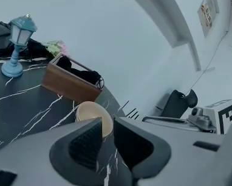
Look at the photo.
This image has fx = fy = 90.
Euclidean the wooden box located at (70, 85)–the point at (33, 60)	232 millimeters
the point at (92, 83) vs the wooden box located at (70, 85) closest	the wooden box located at (70, 85)
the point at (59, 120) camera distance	228 millimeters
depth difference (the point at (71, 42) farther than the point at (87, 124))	382 millimeters
